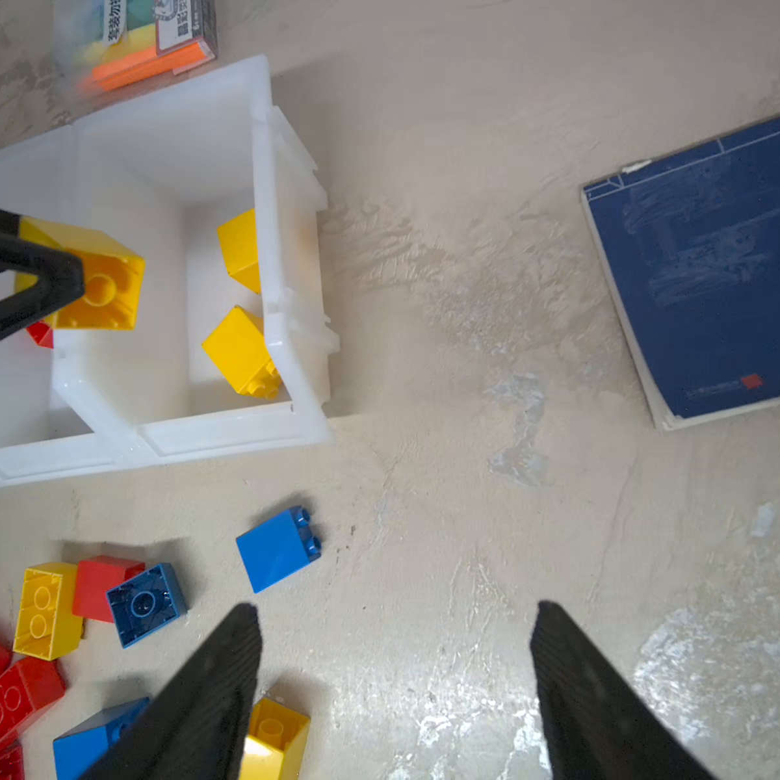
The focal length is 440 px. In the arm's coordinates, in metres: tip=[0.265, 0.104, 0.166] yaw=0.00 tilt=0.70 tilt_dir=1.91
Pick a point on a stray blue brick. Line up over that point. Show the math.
Stray blue brick: at (281, 548)
Where the gripper would land: (468, 537)
Gap right in the image ≈ -0.104 m
Gap up in the image ≈ -0.007 m
Image right, in the arm's axes = (cos(yaw), sin(yaw)) = (cos(0.00), sin(0.00)) = (1.000, 0.000)
Image up, in the arm's axes = (-sin(yaw), cos(yaw)) = (0.000, 1.000)
Move = gap right × image right + gap up × image up = -0.104 × (1.000, 0.000) + (-0.007) × (0.000, 1.000) = (-0.104, -0.007) m
Target = tip + move = (0.265, 0.104) + (-0.104, -0.007) = (0.161, 0.097) m
Distance to move = √((-0.104)² + (-0.007)²) = 0.104 m
Already lined up (within 0.02 m)? 0.104 ≥ 0.02, so no
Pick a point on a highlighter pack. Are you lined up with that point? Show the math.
Highlighter pack: at (137, 39)
Where the gripper would land: (468, 537)
Gap right in the image ≈ -0.234 m
Gap up in the image ≈ 0.333 m
Image right, in the arm's axes = (cos(yaw), sin(yaw)) = (cos(0.00), sin(0.00)) = (1.000, 0.000)
Image up, in the arm's axes = (-sin(yaw), cos(yaw)) = (0.000, 1.000)
Move = gap right × image right + gap up × image up = -0.234 × (1.000, 0.000) + 0.333 × (0.000, 1.000) = (-0.234, 0.333) m
Target = tip + move = (0.265, 0.104) + (-0.234, 0.333) = (0.031, 0.437) m
Distance to move = √((-0.234)² + 0.333²) = 0.407 m
Lined up (within 0.02 m)? 0.407 ≥ 0.02, so no
